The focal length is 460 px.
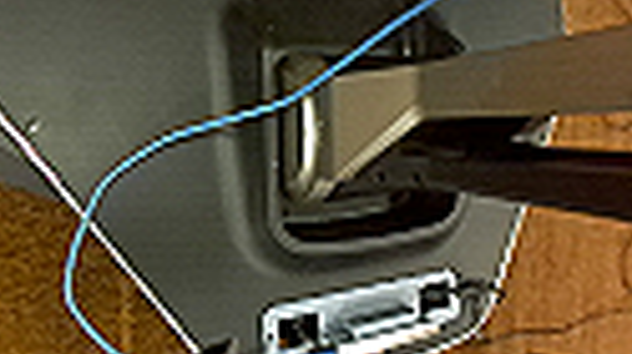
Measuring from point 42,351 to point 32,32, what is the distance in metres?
0.482

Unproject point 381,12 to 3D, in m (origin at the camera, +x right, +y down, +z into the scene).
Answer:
(0.069, -0.173, 0.482)

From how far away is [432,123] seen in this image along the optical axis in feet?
0.939

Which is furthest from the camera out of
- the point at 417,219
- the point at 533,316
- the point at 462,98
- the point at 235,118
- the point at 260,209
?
the point at 533,316

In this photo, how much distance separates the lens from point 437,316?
492 mm

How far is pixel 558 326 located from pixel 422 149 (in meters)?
1.001

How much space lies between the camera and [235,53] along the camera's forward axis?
388mm

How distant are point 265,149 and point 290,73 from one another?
0.209 ft

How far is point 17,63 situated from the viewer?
33.4 centimetres

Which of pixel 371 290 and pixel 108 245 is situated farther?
pixel 371 290

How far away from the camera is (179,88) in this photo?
37.7 cm

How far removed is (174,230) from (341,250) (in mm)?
143

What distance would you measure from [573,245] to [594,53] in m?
1.047

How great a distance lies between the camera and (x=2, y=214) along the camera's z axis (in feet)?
1.942

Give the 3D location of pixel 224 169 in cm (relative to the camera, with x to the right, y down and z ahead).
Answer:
(-7.7, -0.6, 38.6)

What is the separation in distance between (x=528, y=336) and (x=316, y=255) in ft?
2.713

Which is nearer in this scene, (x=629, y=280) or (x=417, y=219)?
(x=417, y=219)

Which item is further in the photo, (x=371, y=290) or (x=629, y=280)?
(x=629, y=280)

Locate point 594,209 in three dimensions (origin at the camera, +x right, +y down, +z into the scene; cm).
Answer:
(11.5, 1.4, 19.3)

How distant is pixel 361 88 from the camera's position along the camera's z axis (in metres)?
0.290

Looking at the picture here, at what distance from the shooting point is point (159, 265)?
14.93 inches

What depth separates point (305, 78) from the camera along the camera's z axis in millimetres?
345

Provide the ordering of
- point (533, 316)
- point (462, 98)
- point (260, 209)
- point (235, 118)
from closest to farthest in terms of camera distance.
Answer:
point (462, 98) → point (235, 118) → point (260, 209) → point (533, 316)
